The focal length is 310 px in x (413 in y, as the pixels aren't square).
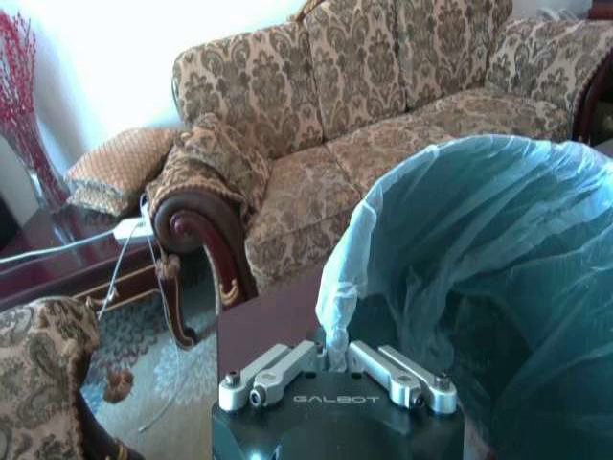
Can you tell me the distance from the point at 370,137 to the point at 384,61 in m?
0.394

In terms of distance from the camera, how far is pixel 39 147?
1.664m

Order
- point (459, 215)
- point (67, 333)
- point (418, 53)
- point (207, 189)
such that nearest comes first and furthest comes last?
1. point (459, 215)
2. point (67, 333)
3. point (207, 189)
4. point (418, 53)

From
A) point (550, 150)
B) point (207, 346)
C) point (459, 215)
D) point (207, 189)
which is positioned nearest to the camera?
point (550, 150)

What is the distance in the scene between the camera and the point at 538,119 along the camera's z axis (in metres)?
1.473

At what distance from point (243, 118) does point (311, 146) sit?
0.396 meters

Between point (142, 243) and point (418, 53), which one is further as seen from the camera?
point (418, 53)

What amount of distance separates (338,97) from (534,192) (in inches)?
64.32

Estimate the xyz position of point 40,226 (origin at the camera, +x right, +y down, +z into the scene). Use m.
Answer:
(-1.433, -0.028, 1.650)

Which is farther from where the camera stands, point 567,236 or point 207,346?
point 207,346

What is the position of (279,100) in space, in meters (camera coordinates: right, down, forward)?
(-0.170, -0.551, 1.717)

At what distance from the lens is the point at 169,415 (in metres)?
1.351

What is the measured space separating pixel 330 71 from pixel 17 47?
161.0 cm

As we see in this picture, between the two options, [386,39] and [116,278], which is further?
[386,39]

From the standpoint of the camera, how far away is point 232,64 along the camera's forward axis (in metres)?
1.634

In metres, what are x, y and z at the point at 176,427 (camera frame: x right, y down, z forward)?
(-0.561, 0.612, 1.307)

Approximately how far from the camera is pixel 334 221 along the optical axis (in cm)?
134.7

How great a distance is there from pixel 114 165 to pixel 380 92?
4.744ft

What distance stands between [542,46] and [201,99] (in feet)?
5.897

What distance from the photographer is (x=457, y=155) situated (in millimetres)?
257

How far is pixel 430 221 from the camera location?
0.283 meters

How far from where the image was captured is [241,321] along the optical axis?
0.891 meters

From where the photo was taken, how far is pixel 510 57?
1.775 m
